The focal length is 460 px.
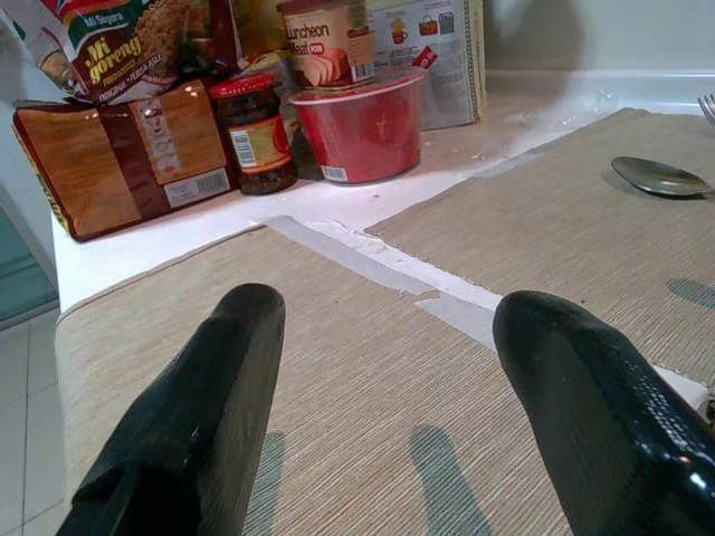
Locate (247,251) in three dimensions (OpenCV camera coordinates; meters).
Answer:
(-0.091, -0.011, 0.355)

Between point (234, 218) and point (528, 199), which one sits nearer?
point (528, 199)

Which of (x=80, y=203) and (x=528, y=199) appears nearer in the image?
(x=528, y=199)

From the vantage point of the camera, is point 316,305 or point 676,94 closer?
point 316,305

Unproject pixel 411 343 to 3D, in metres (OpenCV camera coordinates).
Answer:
(0.025, 0.039, 0.227)

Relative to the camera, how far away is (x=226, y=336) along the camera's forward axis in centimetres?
7.7

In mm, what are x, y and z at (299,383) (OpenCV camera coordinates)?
(-30, 57, 215)

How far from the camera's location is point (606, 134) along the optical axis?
429 mm

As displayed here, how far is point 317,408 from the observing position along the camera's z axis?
7.86 inches

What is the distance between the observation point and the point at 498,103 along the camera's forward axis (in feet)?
1.937

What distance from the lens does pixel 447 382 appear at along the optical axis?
200 millimetres

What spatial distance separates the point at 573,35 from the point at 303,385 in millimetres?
525

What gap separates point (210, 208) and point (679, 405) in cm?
45.9

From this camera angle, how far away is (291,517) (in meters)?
0.156

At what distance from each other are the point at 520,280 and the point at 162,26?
0.384m

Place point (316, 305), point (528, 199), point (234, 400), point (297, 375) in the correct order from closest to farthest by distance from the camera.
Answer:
point (234, 400), point (297, 375), point (316, 305), point (528, 199)

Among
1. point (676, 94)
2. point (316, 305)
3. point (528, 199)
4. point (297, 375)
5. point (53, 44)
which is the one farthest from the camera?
point (676, 94)

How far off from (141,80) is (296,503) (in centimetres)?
41.2

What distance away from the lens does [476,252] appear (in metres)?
0.291

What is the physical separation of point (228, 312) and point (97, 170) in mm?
418

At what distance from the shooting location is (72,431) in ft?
0.711

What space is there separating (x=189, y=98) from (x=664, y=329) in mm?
432

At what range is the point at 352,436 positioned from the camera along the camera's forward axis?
0.183m
